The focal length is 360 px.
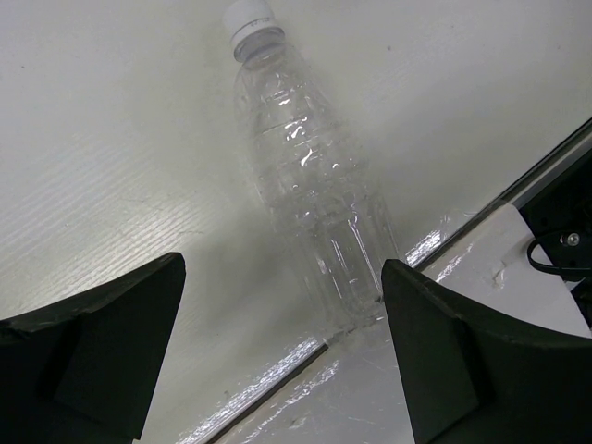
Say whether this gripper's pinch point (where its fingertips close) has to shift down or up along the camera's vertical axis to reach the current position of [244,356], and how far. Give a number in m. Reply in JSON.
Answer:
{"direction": "down", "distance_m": 0.070}

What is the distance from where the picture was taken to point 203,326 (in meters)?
0.235

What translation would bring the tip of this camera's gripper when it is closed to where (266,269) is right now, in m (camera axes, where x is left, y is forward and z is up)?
(0.013, 0.093, -0.013)

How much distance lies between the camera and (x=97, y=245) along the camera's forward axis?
0.738 feet

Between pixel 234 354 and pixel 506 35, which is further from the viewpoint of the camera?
pixel 506 35

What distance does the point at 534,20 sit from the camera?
28.0 centimetres

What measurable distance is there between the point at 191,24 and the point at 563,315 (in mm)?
342

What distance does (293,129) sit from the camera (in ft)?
0.802

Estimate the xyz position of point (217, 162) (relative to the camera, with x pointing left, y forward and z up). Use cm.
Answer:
(5.1, 23.8, 4.1)

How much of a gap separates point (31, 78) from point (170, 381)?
0.680 ft

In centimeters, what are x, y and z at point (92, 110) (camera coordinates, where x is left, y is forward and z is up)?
(12.8, 22.6, 7.2)

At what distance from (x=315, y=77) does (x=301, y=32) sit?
32mm

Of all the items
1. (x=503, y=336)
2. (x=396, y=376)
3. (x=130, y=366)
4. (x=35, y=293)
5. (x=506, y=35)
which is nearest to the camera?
(x=503, y=336)

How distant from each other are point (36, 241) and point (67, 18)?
140 millimetres

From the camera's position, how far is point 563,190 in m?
0.272

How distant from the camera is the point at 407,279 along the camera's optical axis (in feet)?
0.384

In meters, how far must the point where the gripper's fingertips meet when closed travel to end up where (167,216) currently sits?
0.115

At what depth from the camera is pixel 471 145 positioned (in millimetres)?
269

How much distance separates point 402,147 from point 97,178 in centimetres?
20.5

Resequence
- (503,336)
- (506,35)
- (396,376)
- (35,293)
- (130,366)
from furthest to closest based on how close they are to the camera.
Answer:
(506,35) > (396,376) > (35,293) > (130,366) > (503,336)

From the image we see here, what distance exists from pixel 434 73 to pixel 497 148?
0.242ft

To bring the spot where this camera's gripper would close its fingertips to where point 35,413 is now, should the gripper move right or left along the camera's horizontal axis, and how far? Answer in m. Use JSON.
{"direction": "left", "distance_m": 0.044}

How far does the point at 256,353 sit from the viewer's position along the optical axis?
0.790 feet

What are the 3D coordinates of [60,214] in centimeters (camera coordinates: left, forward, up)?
(14.5, 22.2, 0.7)

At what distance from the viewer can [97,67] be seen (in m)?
0.227

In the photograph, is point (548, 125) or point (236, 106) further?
point (548, 125)
